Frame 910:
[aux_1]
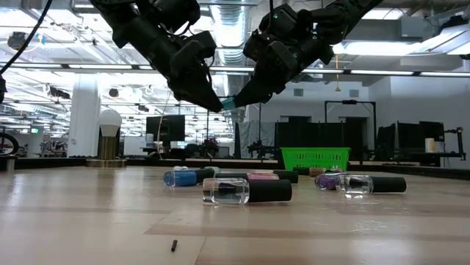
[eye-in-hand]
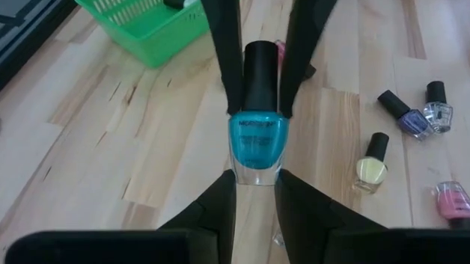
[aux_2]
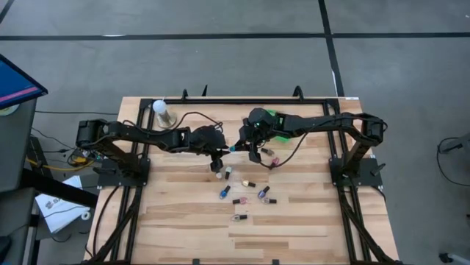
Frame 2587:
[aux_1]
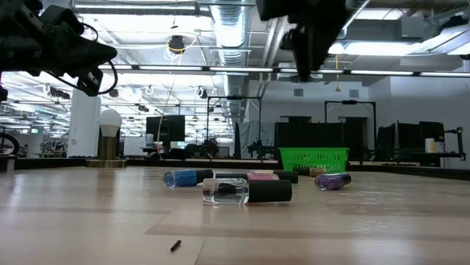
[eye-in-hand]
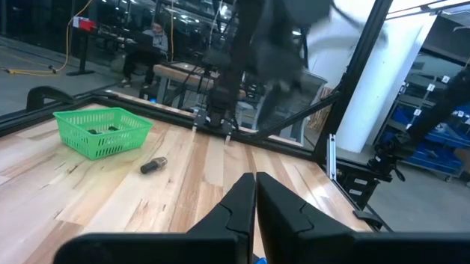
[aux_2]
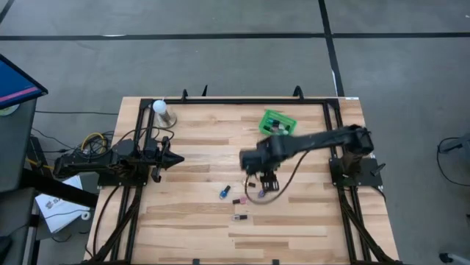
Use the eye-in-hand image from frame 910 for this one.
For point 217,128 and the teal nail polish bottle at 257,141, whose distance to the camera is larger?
Point 217,128.
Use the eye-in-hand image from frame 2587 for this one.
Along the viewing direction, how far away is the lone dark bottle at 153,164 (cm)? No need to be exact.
46 cm.
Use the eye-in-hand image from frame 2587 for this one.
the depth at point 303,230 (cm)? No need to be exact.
6 cm.
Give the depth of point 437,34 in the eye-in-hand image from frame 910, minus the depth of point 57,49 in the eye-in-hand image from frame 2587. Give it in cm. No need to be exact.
-358 cm.
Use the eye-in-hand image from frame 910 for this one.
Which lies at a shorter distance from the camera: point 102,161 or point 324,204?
Point 324,204.
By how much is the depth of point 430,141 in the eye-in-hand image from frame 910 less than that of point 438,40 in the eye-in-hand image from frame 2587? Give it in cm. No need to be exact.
351 cm.
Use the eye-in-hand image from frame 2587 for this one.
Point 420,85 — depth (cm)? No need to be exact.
391 cm.
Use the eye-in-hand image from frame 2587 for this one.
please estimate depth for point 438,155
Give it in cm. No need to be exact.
422 cm.
